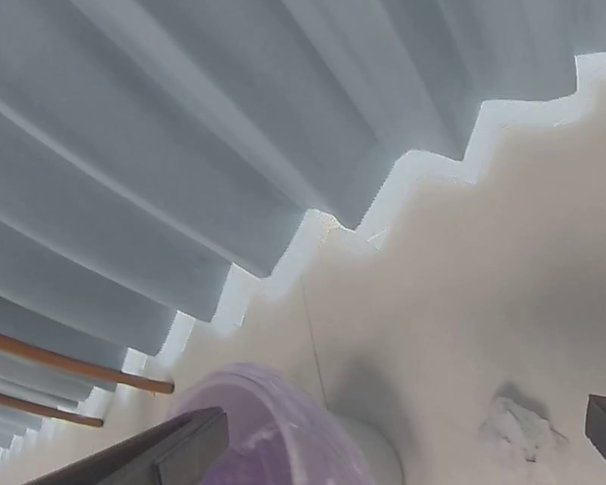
For this image, determine the depth of point (114, 141).

52.4 cm from the camera.

For this image, determine the depth of point (567, 66).

46.0 cm from the camera.

For this image, determine the depth of point (373, 356).

57.8 cm from the camera.

For this image, determine the depth of point (306, 23).

48.6 cm from the camera.

